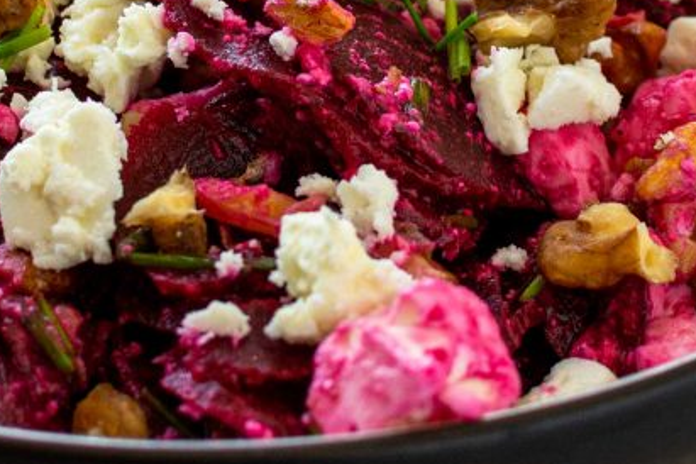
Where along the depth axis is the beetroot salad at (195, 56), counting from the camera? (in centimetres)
34.2

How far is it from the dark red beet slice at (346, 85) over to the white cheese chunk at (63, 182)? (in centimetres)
3.4

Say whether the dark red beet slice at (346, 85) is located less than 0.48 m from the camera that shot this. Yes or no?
yes

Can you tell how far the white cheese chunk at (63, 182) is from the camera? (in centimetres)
32.5

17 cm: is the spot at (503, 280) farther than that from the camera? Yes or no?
yes

